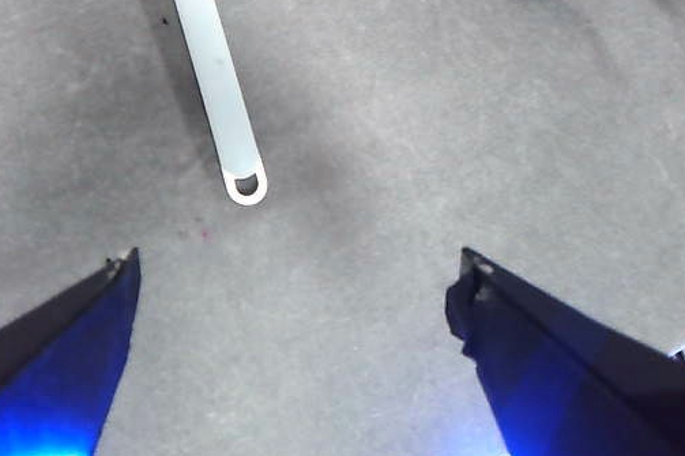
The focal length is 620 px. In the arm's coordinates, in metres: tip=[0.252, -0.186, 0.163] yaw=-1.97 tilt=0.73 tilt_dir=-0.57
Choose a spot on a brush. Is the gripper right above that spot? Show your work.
Brush: pixel (200, 23)
Where the gripper would land: (247, 327)
Error right in the picture ≈ -0.028 m
Error up in the picture ≈ 0.138 m
Picture right, in the arm's axes = (cos(yaw), sin(yaw)) = (cos(-1.97), sin(-1.97)) = (-0.389, -0.921)
Picture up, in the arm's axes = (-sin(yaw), cos(yaw)) = (0.921, -0.389)
Move = error right × picture right + error up × picture up = -0.028 × (-0.389, -0.921) + 0.138 × (0.921, -0.389) = (0.138, -0.028) m
Goal = tip + move = (0.252, -0.186) + (0.138, -0.028) = (0.390, -0.214) m
Length of the move = √(0.138² + (-0.028)²) = 0.141 m
Lined up (within 0.02 m)? 0.141 ≥ 0.02, so no
